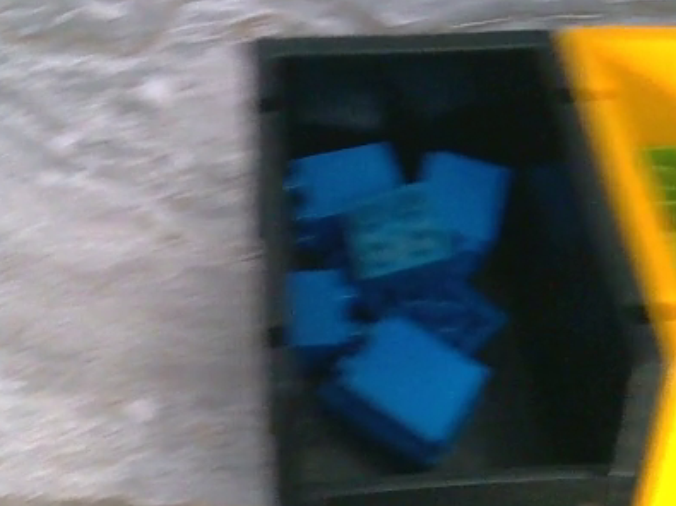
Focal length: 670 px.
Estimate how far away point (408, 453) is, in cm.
23.9
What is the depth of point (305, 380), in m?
0.269
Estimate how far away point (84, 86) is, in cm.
34.1
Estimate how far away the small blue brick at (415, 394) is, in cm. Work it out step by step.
True size: about 4.3 cm
Opposite edges: (353, 356), (460, 423)
Size in the image = sqrt((460 - 353)^2 + (423 - 356)^2) = 126 px
Depth = focal length * true size / size in the image = 670 * 4.3 / 126 = 22.9 cm
